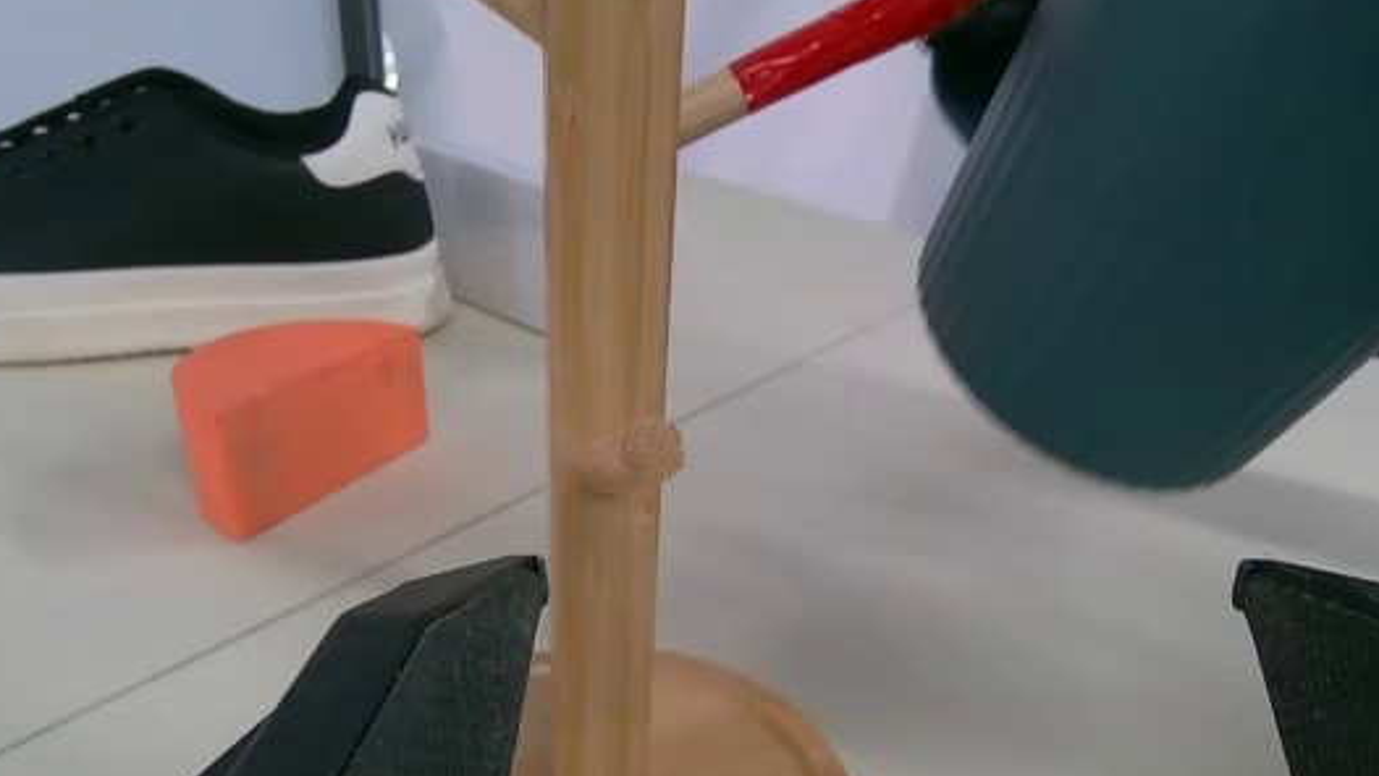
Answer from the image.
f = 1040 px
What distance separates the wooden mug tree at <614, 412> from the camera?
The camera is 18.2 centimeters from the wooden mug tree at <614, 412>.

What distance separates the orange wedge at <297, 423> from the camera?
The camera is 35.6 centimeters from the orange wedge at <297, 423>.

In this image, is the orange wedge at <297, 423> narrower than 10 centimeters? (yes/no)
Yes.

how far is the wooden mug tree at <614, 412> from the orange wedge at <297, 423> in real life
The distance is about 22.5 centimeters.

